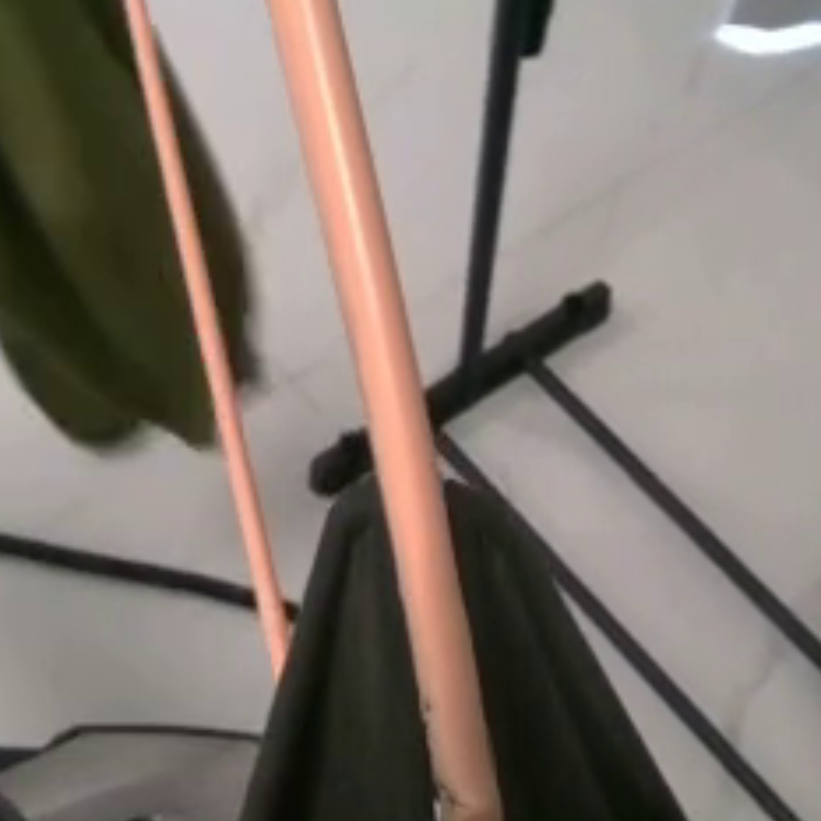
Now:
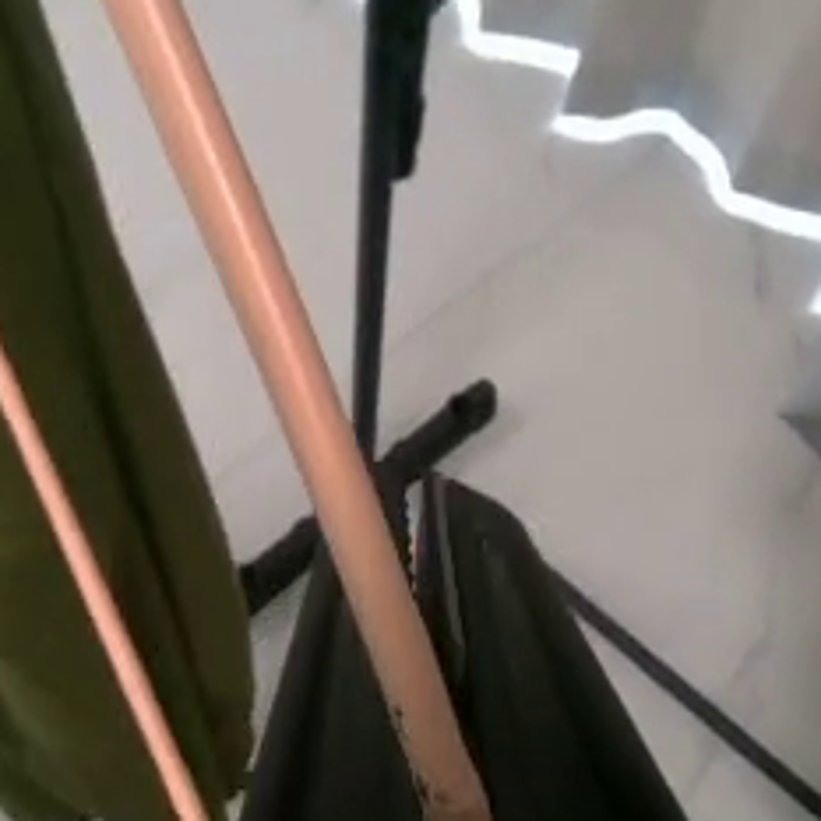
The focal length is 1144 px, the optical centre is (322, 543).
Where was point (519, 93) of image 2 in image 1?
[684, 1]
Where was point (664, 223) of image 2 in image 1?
[810, 137]
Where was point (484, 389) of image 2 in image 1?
[600, 291]
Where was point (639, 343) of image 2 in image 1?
[764, 258]
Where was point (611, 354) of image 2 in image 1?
[734, 266]
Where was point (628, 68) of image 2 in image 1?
out of view
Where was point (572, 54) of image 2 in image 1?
out of view
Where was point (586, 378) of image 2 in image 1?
[706, 288]
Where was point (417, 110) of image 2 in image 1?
out of view
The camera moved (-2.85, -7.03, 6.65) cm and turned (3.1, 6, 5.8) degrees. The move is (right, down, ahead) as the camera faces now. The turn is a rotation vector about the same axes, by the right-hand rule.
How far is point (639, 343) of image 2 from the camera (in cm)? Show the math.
Same point in image 1: (764, 258)
Lens distortion: small
Without the rotation = (764, 258) rotated by (-3.1, -6, -5.8) degrees = (601, 296)
Shift in y = 296 − 343 = -47 px
Pixels from centre = 296 − 543 = -247 px
Depth = (focal length × move down − pixels from centre × move ahead) / shift = (1144 × (-7.03) − (-247) × 6.65) / (-47) = (-8042.32 − (-1642.55)) / (-47) = -6399.77 / (-47) = 136.2 cm
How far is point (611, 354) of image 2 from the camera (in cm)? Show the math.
Same point in image 1: (734, 266)
Lens distortion: small
Without the rotation = (734, 266) rotated by (-3.1, -6, -5.8) degrees = (574, 305)
Shift in y = 305 − 354 = -49 px
Pixels from centre = 305 − 543 = -238 px
Depth = (focal length × move down − pixels from centre × move ahead) / shift = (1144 × (-7.03) − (-238) × 6.65) / (-49) = (-8042.32 − (-1582.7)) / (-49) = -6459.62 / (-49) = 131.8 cm
